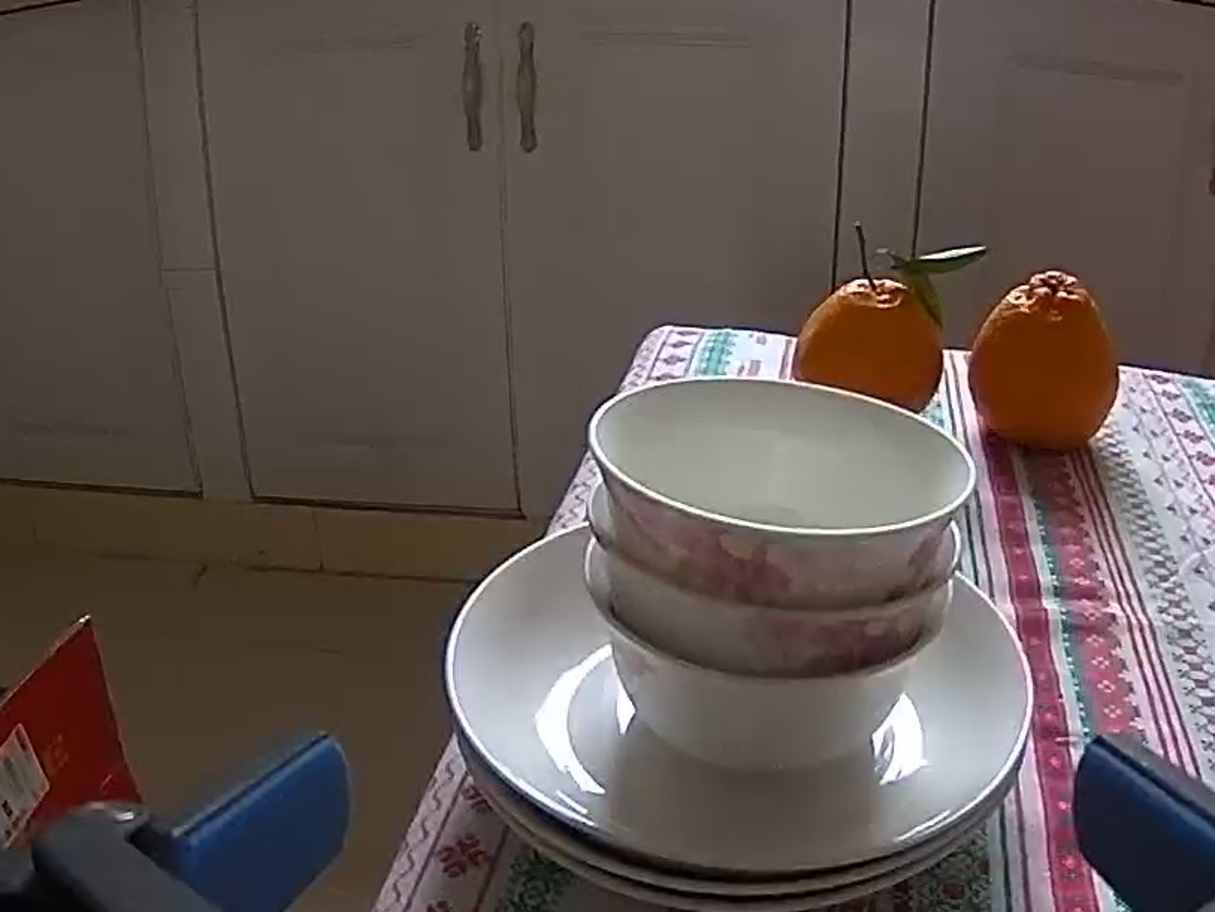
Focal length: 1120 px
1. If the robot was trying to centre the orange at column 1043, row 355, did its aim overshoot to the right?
no
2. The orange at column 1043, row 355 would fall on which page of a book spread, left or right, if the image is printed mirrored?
left
